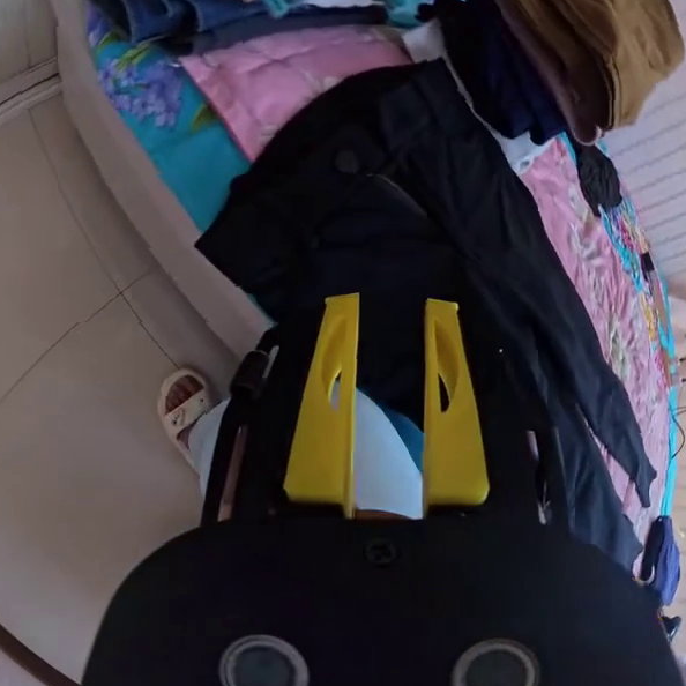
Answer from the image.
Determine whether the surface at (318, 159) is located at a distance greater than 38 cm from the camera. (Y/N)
N
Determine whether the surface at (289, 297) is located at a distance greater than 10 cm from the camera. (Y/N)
Y
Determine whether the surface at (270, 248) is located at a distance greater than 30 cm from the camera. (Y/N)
N
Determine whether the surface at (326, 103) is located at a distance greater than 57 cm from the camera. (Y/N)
N
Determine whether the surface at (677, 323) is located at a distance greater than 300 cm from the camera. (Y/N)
N
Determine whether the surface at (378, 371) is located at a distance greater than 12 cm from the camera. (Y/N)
Y
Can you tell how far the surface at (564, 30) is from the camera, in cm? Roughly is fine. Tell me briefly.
18 cm, roughly.
